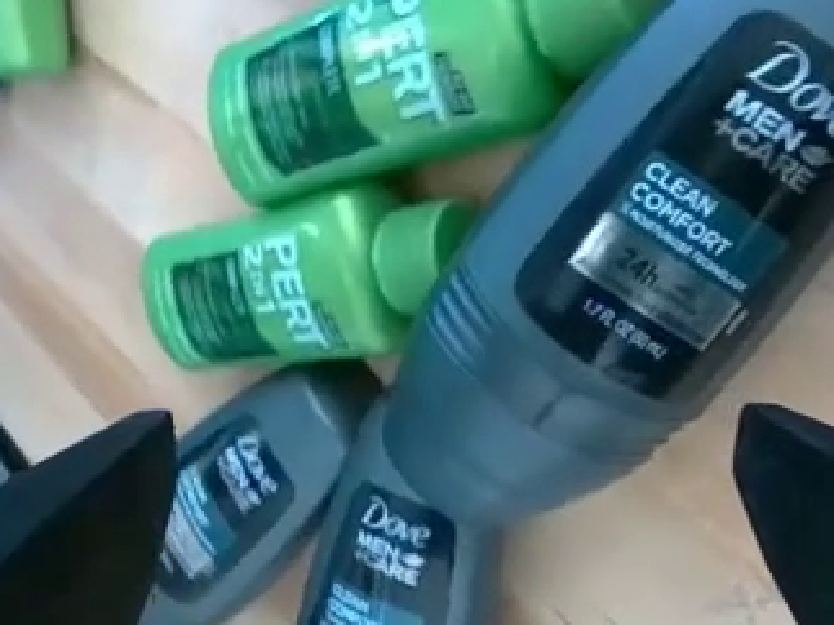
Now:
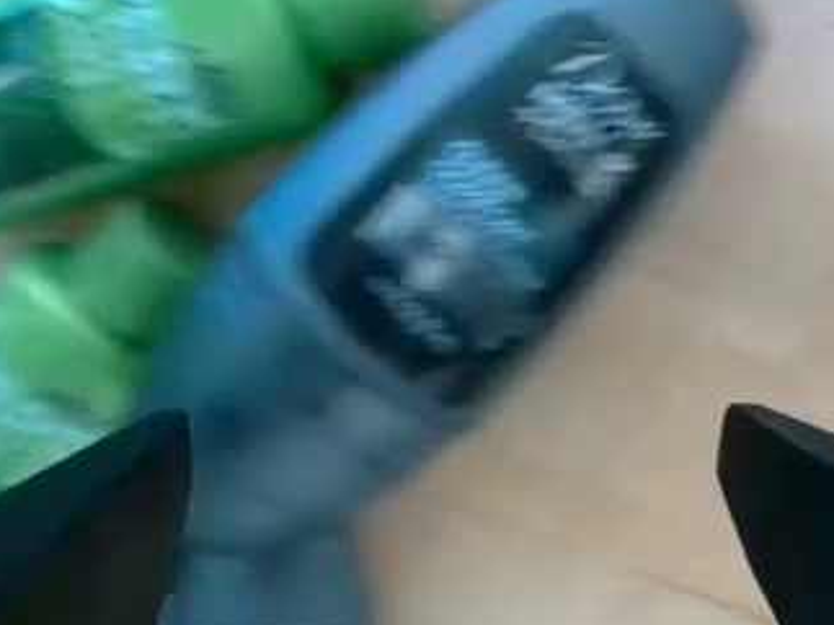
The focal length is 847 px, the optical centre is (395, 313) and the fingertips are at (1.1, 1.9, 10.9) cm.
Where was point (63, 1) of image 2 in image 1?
[356, 11]
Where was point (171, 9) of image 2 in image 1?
[429, 19]
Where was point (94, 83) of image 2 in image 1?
[371, 82]
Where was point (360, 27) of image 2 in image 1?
[578, 32]
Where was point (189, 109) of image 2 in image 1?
[438, 106]
